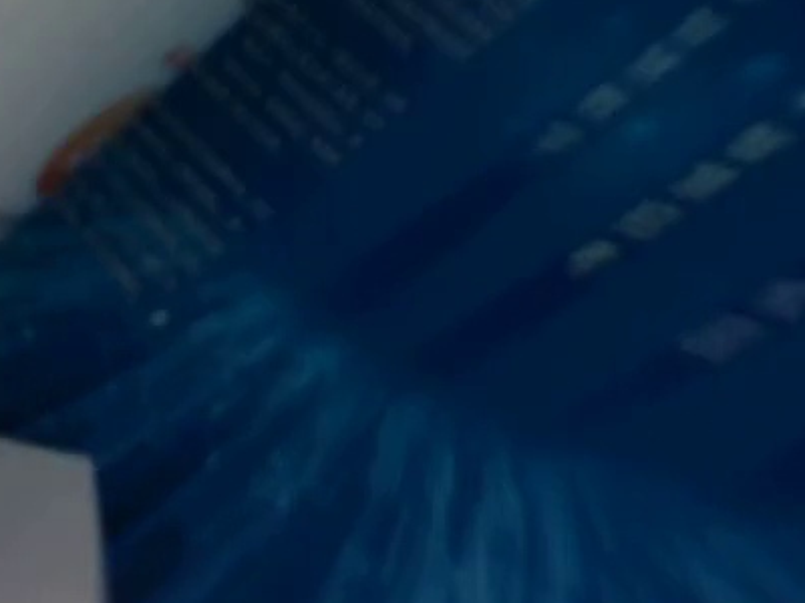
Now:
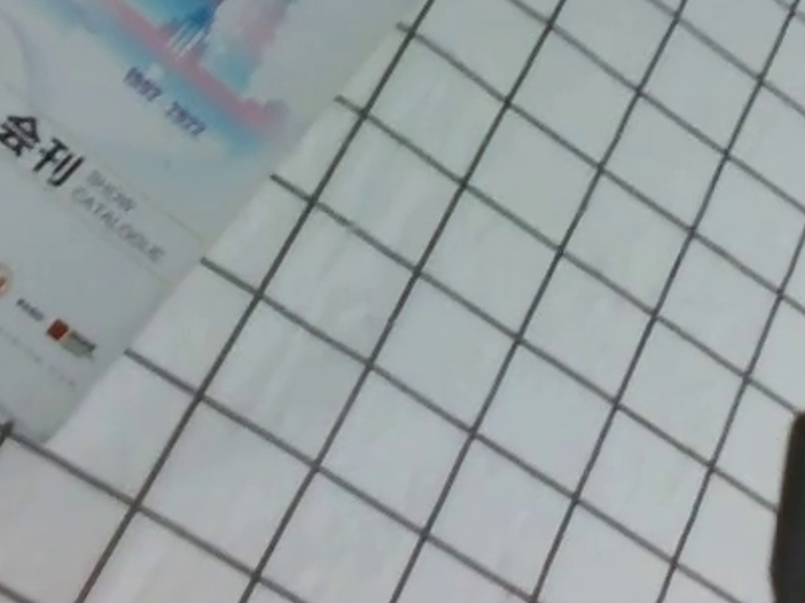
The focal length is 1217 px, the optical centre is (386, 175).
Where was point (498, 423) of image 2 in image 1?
out of view
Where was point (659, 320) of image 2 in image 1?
out of view
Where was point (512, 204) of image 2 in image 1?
out of view
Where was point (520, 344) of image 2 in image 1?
out of view
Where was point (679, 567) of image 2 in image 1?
out of view
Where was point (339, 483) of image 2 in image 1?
out of view
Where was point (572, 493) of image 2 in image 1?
out of view
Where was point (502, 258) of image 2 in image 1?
out of view
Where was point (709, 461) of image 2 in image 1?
out of view
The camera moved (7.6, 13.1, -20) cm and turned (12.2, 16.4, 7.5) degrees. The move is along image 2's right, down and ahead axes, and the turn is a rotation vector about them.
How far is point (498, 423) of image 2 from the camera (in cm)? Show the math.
Match in image 1: out of view, so can't triangulate
Estimated depth ≈ 46.3 cm
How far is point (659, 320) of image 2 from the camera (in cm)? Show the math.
Match in image 1: out of view, so can't triangulate
Estimated depth ≈ 49.9 cm
